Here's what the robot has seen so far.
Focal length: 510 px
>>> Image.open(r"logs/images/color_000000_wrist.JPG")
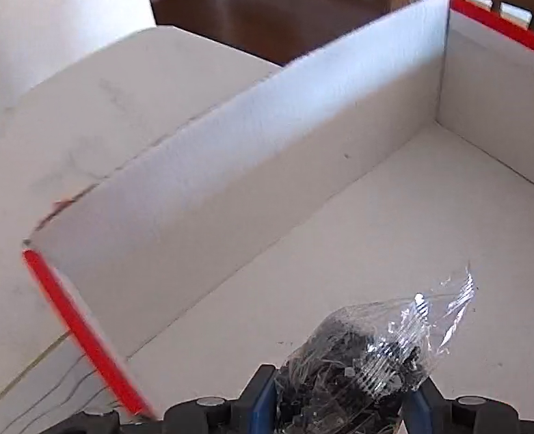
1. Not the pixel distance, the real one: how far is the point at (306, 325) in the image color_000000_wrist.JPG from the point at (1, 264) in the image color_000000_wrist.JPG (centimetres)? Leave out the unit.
22.9
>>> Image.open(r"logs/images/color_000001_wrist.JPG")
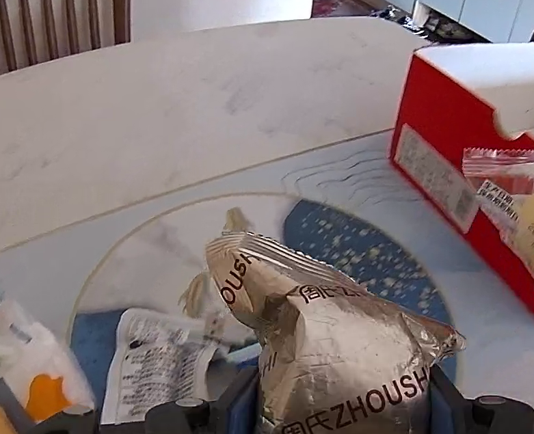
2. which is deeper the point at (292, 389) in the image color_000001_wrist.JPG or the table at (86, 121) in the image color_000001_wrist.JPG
table at (86, 121) in the image color_000001_wrist.JPG
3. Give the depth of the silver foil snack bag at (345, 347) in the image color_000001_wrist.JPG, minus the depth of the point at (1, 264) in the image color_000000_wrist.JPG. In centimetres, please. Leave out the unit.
-21.1
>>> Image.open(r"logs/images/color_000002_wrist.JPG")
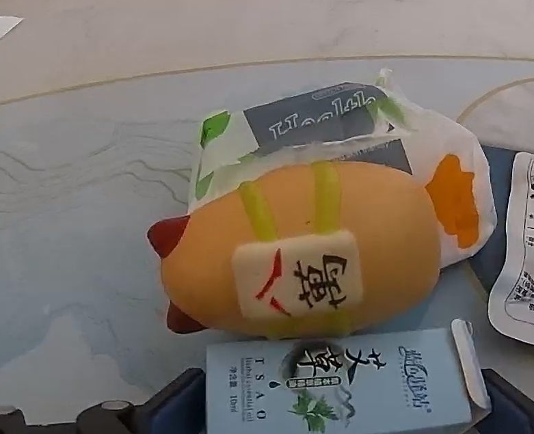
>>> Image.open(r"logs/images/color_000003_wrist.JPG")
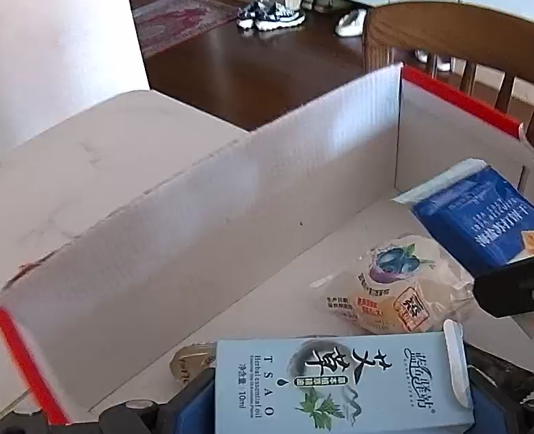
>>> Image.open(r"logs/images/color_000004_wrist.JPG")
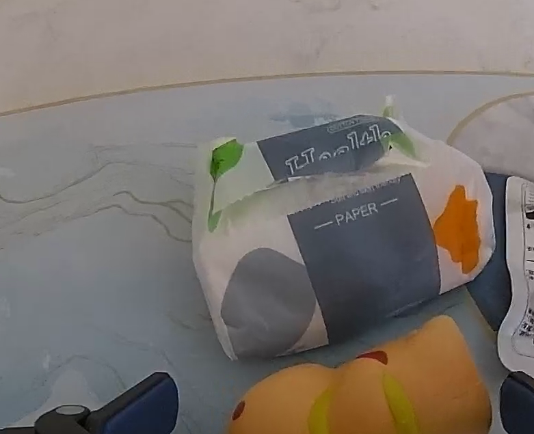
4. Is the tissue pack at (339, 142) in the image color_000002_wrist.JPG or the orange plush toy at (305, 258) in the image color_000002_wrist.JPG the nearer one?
orange plush toy
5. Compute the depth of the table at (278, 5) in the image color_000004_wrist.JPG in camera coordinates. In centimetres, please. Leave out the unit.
35.8
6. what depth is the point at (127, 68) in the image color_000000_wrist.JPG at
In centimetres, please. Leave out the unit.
47.9
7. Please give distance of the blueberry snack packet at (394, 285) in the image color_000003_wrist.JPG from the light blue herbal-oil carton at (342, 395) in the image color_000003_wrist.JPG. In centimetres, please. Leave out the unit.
15.8
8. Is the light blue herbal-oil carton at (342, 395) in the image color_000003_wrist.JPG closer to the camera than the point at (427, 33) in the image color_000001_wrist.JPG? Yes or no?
Yes
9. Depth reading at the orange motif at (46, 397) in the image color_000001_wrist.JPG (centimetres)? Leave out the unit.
23.1
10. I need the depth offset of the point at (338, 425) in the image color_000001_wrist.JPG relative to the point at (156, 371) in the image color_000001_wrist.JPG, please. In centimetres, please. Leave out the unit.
-15.1
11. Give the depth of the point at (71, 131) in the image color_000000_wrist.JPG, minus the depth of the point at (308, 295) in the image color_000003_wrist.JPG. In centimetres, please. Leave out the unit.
9.9
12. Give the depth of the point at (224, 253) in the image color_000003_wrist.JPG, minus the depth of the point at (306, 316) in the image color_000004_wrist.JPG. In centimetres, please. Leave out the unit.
13.3
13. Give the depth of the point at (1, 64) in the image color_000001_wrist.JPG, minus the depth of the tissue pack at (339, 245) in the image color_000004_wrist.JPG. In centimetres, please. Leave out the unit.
91.4
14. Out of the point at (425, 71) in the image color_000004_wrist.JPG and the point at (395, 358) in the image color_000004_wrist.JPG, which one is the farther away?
point at (425, 71) in the image color_000004_wrist.JPG
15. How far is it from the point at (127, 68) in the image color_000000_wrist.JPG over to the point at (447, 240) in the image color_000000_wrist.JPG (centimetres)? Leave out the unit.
34.7
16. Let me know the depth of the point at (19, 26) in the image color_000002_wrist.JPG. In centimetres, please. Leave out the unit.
39.6
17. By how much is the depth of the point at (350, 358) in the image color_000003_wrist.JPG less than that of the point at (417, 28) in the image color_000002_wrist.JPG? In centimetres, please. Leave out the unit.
20.0
